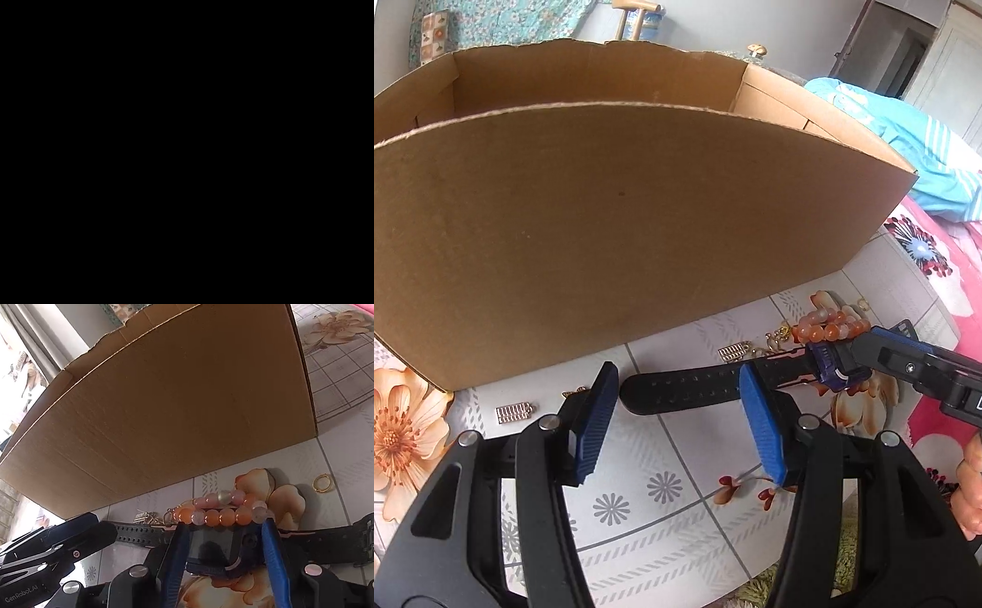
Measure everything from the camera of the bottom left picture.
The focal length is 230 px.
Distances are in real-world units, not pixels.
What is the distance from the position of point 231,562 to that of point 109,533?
0.098 meters

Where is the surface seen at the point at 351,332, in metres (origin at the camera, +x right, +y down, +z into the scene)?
(0.163, -0.134, 0.171)

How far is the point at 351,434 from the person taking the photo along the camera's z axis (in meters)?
0.126

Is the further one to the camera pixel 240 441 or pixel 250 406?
pixel 240 441

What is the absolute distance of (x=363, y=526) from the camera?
0.276 ft

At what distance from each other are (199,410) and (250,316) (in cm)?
6.0

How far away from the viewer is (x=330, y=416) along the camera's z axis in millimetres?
146

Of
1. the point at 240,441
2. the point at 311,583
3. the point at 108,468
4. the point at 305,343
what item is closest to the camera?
the point at 311,583

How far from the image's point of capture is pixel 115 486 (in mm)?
196

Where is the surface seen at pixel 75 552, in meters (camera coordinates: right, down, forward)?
(-0.080, 0.064, 0.138)

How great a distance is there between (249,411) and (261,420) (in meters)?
0.011

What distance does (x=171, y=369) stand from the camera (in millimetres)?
111

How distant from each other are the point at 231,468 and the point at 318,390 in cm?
10.0

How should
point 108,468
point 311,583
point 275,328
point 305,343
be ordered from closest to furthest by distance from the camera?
point 311,583 → point 275,328 → point 108,468 → point 305,343

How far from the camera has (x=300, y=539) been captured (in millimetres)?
105

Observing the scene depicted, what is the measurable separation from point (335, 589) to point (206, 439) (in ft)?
0.377

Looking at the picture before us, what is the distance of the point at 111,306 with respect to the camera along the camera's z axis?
1.658m

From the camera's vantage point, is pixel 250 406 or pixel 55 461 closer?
pixel 250 406

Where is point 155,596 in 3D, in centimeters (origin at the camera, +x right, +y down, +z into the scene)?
(-1.3, 4.8, 7.0)

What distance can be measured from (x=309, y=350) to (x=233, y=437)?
0.499 feet

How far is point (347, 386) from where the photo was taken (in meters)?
0.147

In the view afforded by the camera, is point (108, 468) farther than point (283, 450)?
Yes

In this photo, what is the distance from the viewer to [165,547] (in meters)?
0.095
